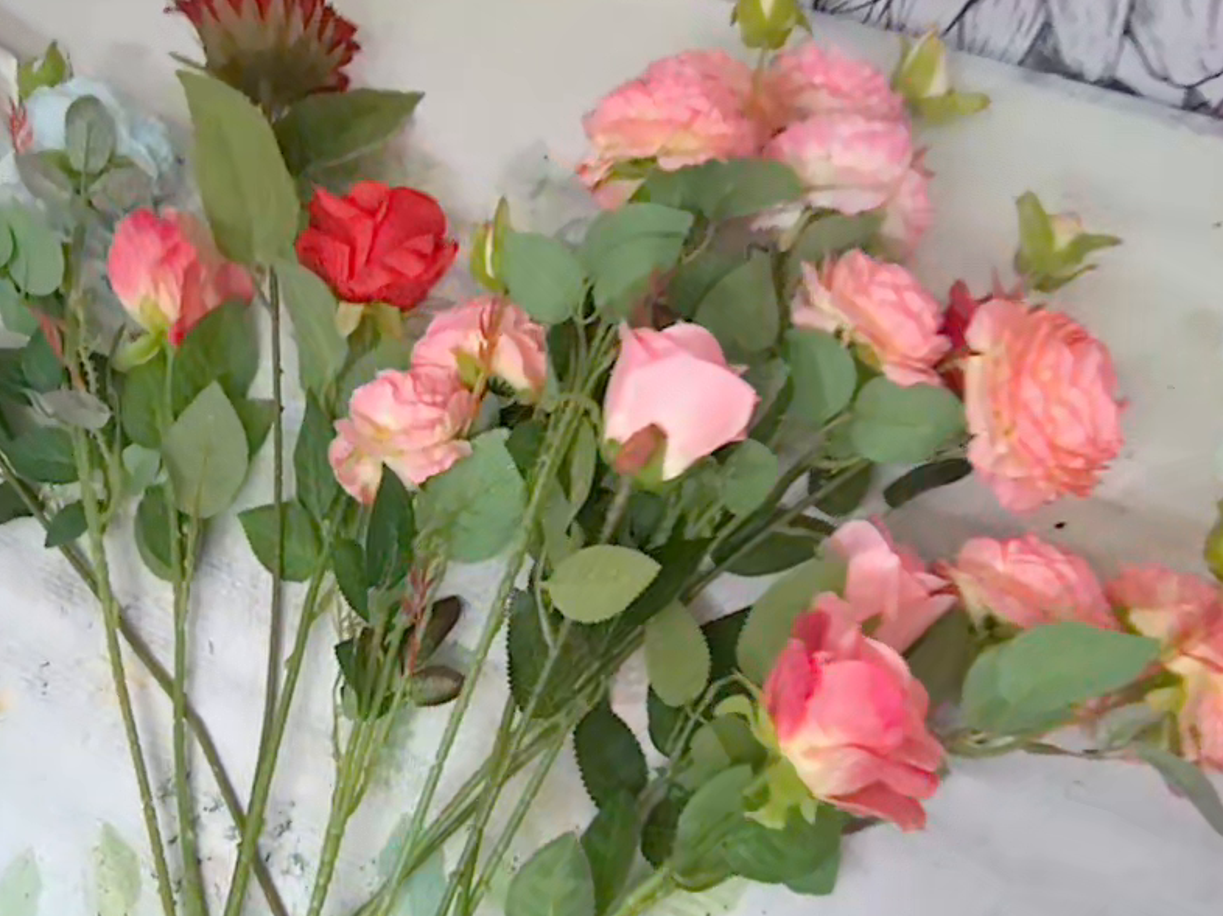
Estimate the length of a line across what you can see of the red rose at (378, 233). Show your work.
Physical span ~ 5.4 cm
Opposite edges: (367, 302), (387, 187)
Span in pixels = sqrt((387 - 367)**2 + (302 - 187)**2) = 117 px
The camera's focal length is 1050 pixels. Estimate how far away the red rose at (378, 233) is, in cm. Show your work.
Depth = focal length * physical span / span in pixels = 1050 * 5.4 / 117 = 48.5 cm
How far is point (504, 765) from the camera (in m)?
0.425
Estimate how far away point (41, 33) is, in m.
0.621
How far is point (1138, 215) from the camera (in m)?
0.477
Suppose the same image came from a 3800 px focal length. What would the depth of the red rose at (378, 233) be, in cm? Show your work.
Depth = focal length * physical span / span in pixels = 3800 * 5.4 / 117 = 175.4 cm
